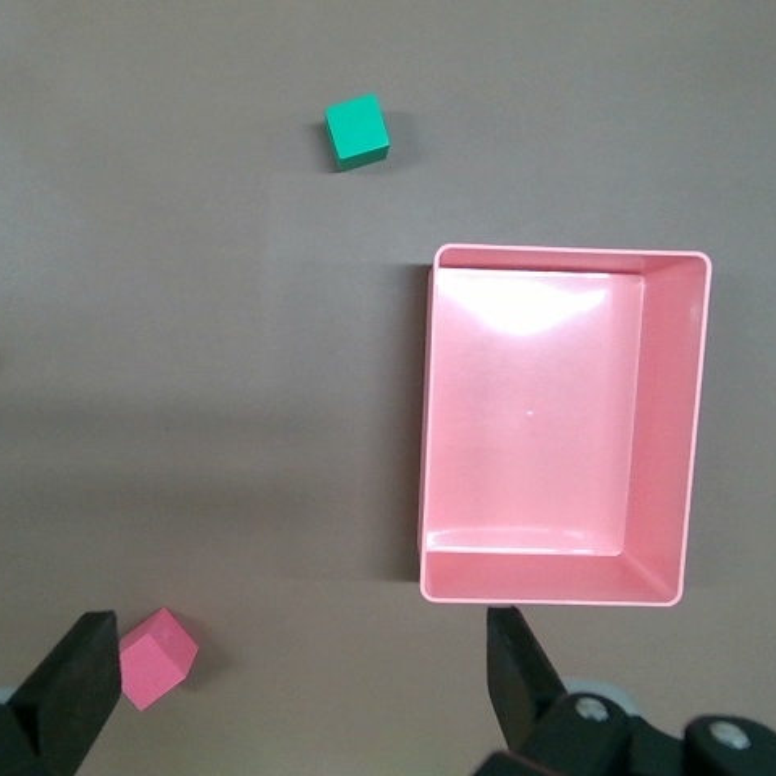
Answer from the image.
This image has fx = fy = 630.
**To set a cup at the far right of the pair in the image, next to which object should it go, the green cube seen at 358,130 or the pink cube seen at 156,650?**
the green cube

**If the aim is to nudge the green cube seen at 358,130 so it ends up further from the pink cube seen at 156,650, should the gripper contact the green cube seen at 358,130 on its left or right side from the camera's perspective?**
left

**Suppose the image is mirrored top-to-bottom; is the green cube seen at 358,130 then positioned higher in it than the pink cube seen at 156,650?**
no

